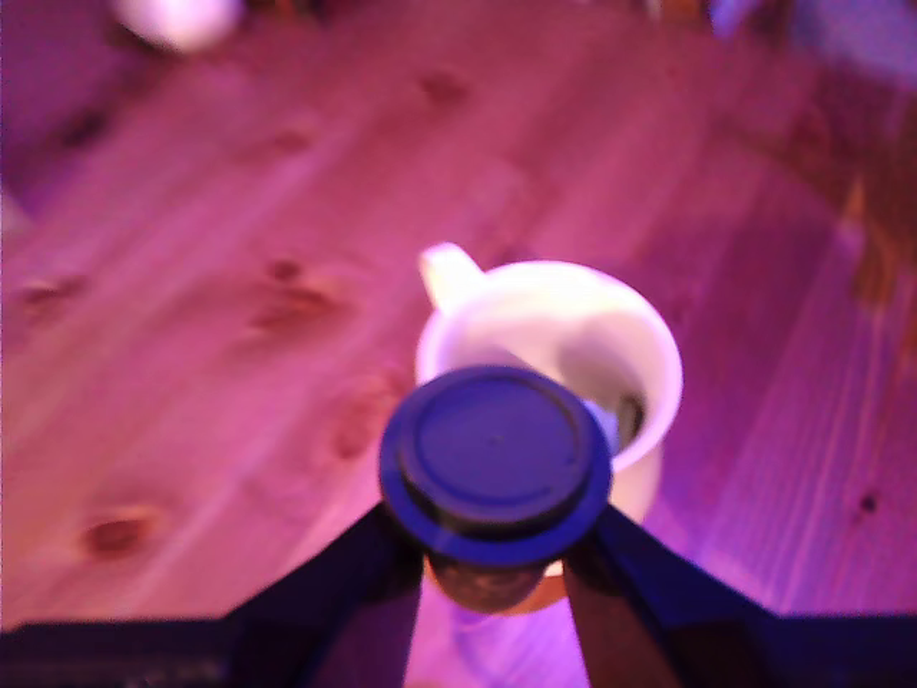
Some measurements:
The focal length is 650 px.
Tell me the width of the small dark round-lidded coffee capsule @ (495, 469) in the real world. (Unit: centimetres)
3.1 centimeters.
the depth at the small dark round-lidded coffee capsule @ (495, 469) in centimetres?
9.2 centimeters.
